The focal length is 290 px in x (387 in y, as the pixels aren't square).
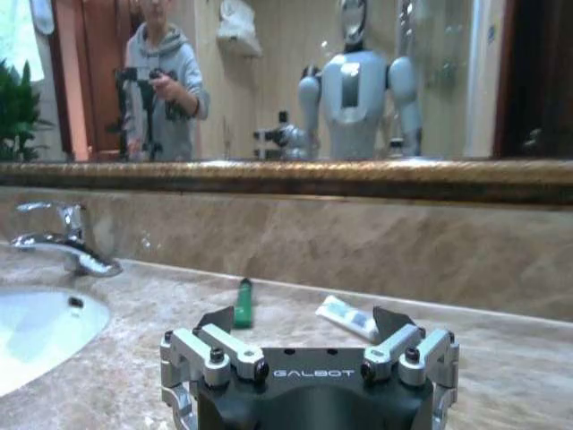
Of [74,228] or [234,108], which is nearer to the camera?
[74,228]

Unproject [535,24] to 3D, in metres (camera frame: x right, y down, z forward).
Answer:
(1.054, -0.626, 1.241)

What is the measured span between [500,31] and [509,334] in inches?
54.50

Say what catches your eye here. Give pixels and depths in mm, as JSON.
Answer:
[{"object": "white tube", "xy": [349, 315], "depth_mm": 420}, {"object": "green tube", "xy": [243, 302], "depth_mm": 465}]

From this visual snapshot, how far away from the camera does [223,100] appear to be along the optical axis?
246.6cm

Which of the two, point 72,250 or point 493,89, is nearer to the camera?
point 72,250

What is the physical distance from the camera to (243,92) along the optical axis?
272.1cm

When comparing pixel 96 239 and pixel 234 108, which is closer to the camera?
pixel 96 239

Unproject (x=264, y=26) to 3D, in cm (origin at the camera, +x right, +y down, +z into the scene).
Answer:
(-23.8, -141.6, 283.3)

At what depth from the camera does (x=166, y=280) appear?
23.30 inches

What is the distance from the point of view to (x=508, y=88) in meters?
1.305

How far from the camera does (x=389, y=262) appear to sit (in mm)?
493

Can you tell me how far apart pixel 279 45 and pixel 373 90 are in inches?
73.40

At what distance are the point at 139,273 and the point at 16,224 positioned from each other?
1.626 ft

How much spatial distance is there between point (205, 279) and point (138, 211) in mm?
220

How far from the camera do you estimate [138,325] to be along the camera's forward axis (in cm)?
44.5

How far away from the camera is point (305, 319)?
452 millimetres

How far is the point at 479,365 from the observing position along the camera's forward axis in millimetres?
348
